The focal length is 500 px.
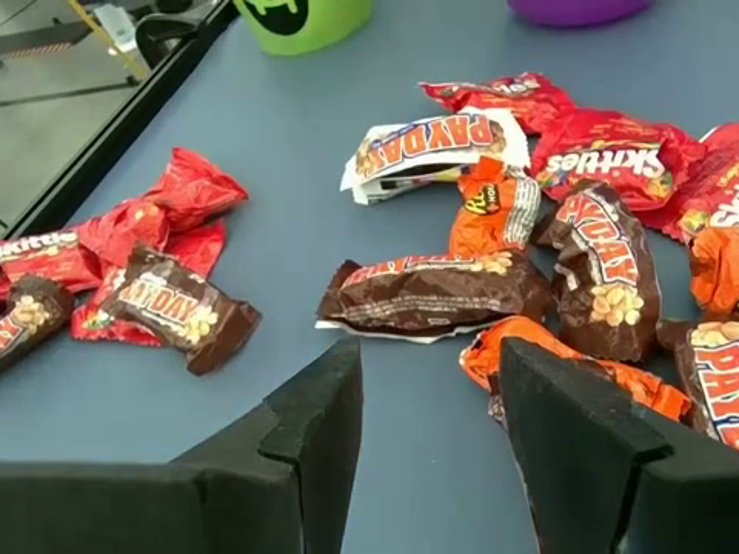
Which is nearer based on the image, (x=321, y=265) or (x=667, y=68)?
(x=321, y=265)

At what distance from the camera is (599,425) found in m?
0.07

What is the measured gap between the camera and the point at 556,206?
22.4 cm

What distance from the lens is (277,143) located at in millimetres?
349

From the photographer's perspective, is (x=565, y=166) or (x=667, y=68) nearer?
(x=565, y=166)

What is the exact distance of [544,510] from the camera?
0.08 meters

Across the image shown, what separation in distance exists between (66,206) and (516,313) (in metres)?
0.33

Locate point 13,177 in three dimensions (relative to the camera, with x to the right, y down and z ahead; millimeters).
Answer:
(-1776, -495, 2527)

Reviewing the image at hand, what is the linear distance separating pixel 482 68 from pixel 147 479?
355 millimetres

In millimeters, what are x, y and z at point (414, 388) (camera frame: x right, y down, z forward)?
(18, 44, 198)

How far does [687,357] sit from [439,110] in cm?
22.2

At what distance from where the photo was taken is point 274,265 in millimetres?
269

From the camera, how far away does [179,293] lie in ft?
0.81

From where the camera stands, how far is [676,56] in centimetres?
29.0

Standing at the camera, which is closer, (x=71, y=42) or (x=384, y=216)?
(x=384, y=216)

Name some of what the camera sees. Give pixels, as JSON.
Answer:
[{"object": "green basket", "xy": [300, 19]}]

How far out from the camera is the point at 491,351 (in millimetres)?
179

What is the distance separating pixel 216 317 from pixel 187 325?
0.048 ft
